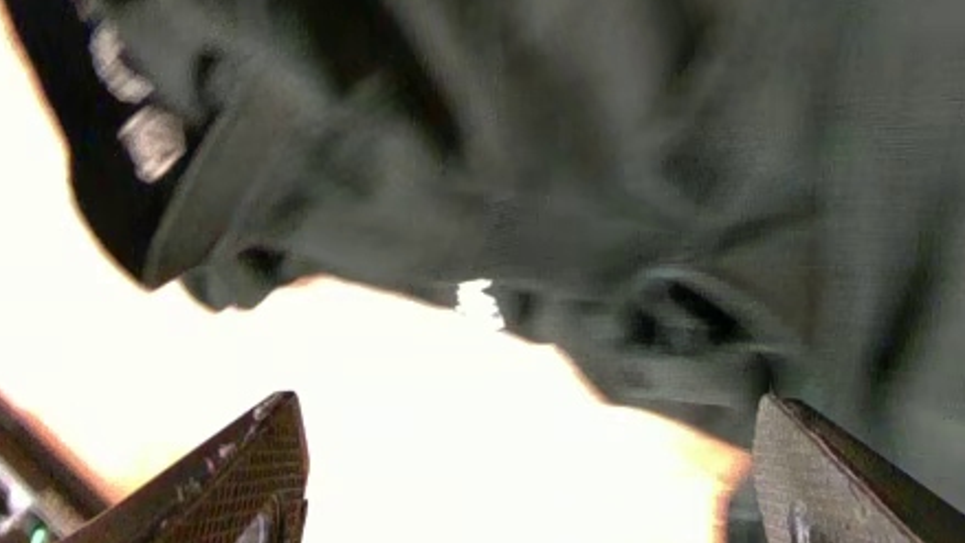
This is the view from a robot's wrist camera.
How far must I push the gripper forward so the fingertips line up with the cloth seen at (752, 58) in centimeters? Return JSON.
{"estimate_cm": 7.2}
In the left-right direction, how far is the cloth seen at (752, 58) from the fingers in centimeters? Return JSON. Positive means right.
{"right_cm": 4.2}
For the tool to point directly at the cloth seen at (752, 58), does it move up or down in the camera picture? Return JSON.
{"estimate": "up"}
